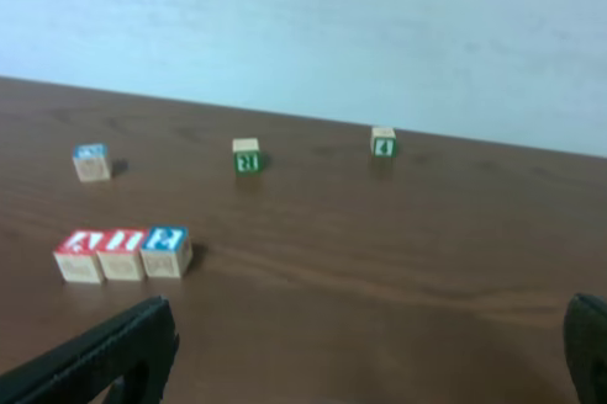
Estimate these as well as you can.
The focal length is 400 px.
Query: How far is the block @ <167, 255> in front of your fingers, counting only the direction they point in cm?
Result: 19.2 centimetres
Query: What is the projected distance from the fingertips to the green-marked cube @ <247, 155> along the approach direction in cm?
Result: 36.5 centimetres
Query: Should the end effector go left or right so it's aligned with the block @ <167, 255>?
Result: left
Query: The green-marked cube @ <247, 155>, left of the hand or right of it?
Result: left
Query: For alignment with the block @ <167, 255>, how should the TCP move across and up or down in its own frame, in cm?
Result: left by 15.7 centimetres and down by 11.6 centimetres
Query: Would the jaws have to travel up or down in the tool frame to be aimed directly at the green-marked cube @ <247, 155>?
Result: down
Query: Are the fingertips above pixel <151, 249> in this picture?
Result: no
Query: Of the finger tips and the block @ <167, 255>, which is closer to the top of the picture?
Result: the block @ <167, 255>
